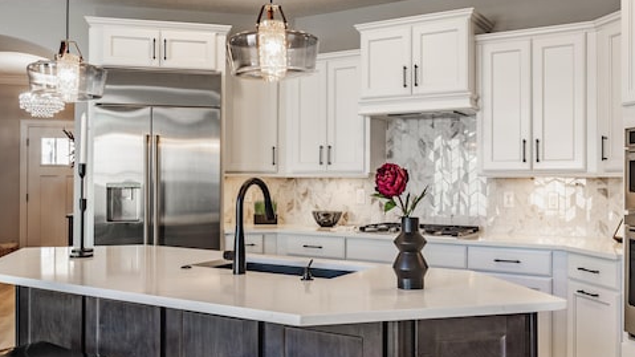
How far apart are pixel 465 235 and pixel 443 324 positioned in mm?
2225

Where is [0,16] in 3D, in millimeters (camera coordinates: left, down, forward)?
(2544, -1298, 4828)

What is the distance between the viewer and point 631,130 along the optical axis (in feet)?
9.43

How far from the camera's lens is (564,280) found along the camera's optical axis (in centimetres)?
344

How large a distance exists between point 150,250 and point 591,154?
2.71 m

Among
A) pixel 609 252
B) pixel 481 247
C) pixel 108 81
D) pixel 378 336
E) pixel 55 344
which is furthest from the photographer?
pixel 108 81

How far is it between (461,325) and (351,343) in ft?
1.14

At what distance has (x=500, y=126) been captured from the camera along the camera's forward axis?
13.0ft

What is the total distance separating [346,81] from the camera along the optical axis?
460cm

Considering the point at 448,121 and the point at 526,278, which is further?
the point at 448,121

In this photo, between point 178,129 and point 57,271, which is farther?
point 178,129

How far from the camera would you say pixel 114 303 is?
238cm

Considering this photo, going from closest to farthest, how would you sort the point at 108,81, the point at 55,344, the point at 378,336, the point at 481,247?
the point at 378,336, the point at 55,344, the point at 481,247, the point at 108,81

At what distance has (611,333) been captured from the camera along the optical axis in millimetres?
3100

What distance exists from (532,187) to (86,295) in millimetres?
3086

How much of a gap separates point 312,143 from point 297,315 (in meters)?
3.18

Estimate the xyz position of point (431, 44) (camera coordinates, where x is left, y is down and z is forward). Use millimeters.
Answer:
(-788, -924, 4047)

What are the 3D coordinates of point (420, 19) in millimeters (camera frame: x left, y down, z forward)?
(-717, -1101, 4064)

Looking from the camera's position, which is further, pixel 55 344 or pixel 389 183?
pixel 55 344

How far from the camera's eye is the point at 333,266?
263 centimetres

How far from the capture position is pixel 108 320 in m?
2.39

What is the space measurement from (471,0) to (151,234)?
296cm

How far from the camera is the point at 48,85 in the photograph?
9.50 ft
